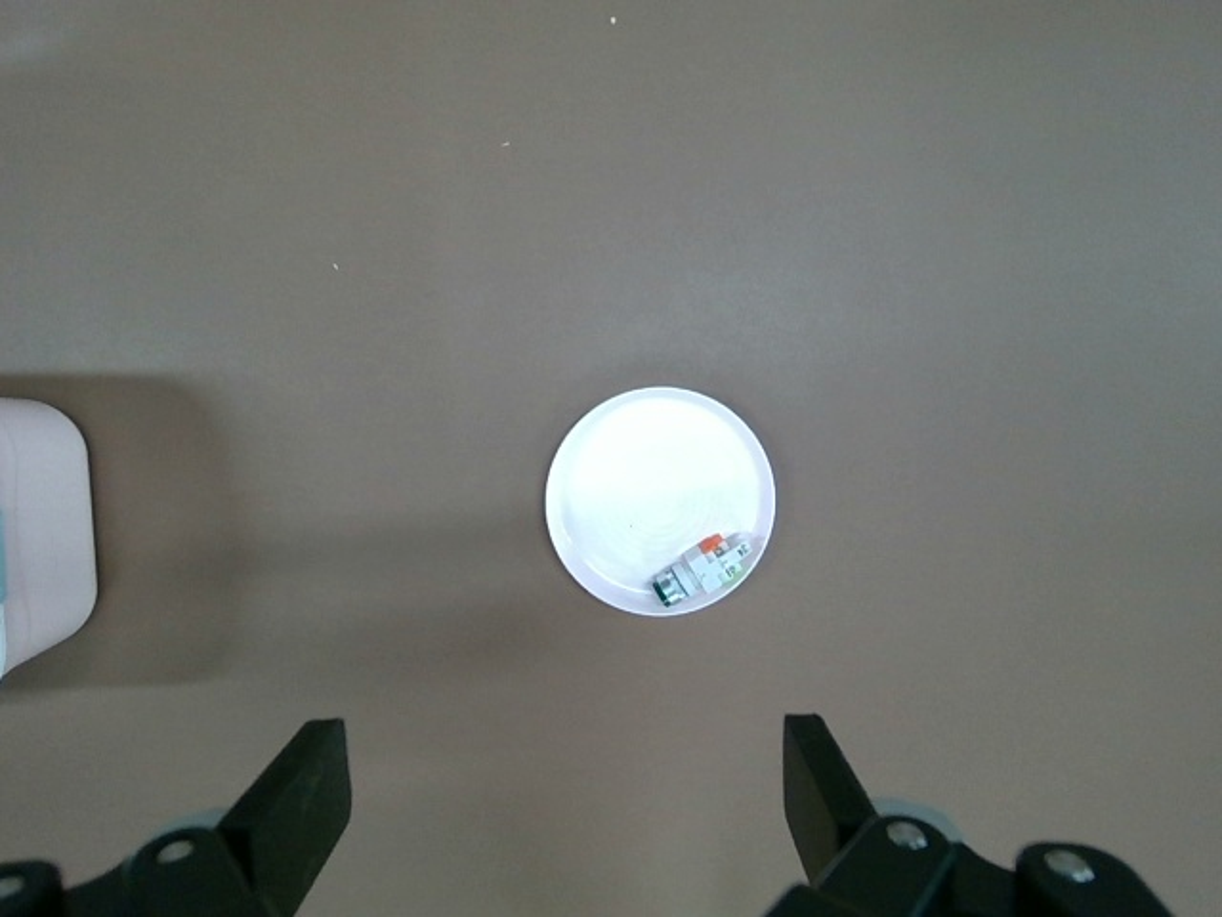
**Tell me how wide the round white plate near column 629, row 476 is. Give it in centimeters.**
Approximately 18.5 centimeters.

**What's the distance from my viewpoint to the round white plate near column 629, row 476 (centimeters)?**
Approximately 60.8 centimeters.

